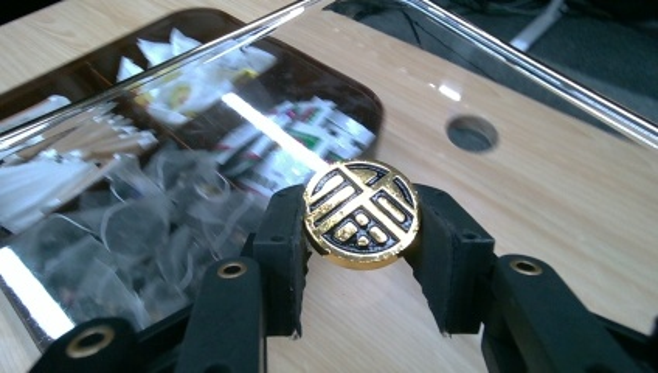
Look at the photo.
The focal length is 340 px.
Input: camera to the point at (418, 55) distance pls
Tell me briefly.
Output: Maybe 0.395 m.
Input: Which one is less deep in the scene, the point at (402, 20) or the point at (433, 336)? Answer in a sentence.
Output: That's the point at (433, 336).
Input: how far is it the point at (418, 55) to the point at (356, 347)
Answer in a sentence.
Output: It's about 0.326 m.
